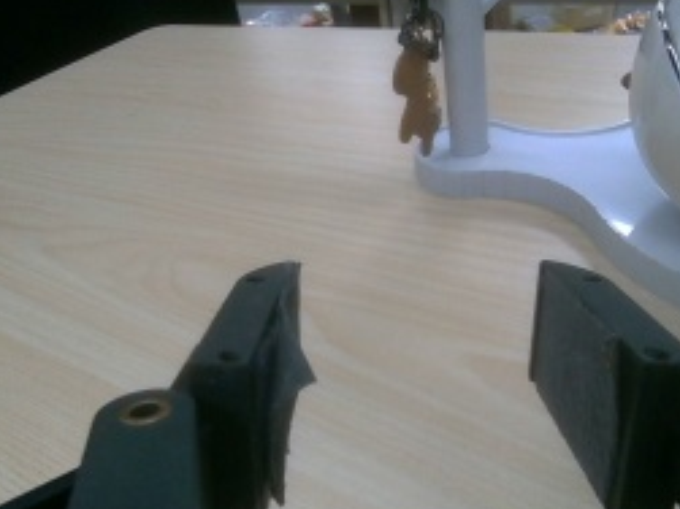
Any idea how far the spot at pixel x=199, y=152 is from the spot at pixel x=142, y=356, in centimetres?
roughly 18.3 centimetres
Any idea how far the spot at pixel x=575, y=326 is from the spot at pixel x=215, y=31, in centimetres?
roughly 61.1 centimetres
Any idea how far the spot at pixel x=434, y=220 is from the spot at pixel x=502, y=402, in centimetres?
roughly 11.2 centimetres
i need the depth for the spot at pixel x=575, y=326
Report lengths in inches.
Roughly 3.3 inches from the viewpoint.
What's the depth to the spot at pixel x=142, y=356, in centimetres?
Roughly 24.6 centimetres.
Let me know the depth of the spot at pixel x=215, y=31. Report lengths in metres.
I'd say 0.621 metres.
